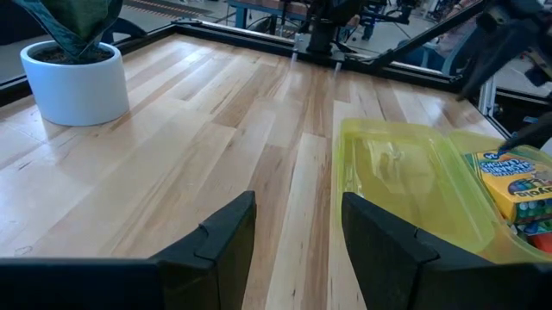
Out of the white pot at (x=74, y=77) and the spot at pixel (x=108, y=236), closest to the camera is the spot at pixel (x=108, y=236).
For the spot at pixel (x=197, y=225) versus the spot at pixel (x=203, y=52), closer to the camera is the spot at pixel (x=197, y=225).
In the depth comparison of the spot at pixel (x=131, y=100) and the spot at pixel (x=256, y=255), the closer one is the spot at pixel (x=256, y=255).
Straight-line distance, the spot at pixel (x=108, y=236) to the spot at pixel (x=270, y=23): 212 cm.
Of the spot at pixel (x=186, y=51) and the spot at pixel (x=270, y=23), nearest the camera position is the spot at pixel (x=186, y=51).
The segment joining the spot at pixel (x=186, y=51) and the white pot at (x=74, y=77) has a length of 34 cm.
